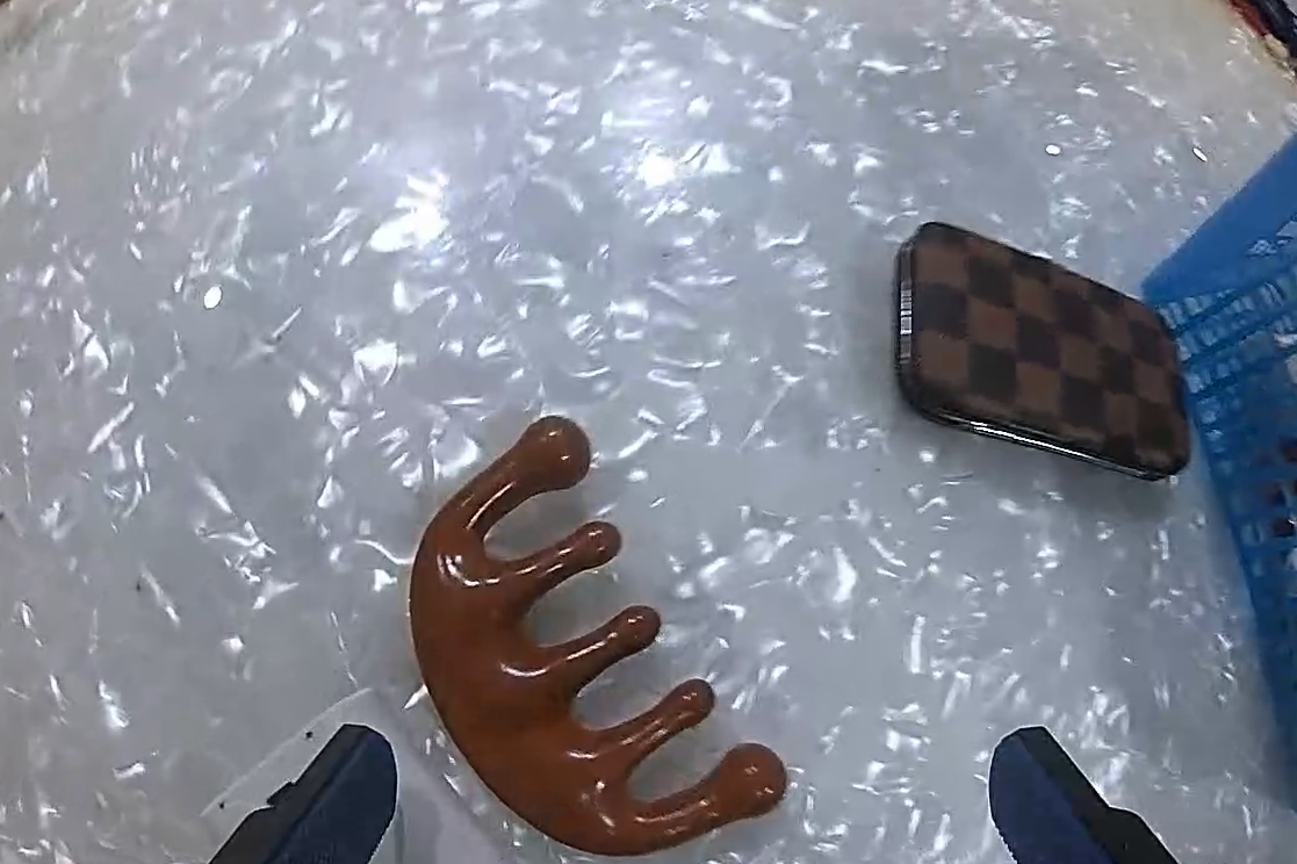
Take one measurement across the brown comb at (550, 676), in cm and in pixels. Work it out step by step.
Actual size ≈ 5.3 cm
Edges: (450, 737), (656, 613)
Apparent size = sqrt((656 - 450)^2 + (737 - 613)^2) = 240 px
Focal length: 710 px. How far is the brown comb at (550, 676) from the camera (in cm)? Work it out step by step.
Distance = focal length * actual size / apparent size = 710 * 5.3 / 240 = 15.7 cm
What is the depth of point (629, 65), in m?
0.200
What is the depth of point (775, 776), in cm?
15.3
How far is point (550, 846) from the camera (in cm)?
15.4
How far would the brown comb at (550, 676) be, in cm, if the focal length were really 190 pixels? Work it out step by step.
Distance = focal length * actual size / apparent size = 190 * 5.3 / 240 = 4.2 cm
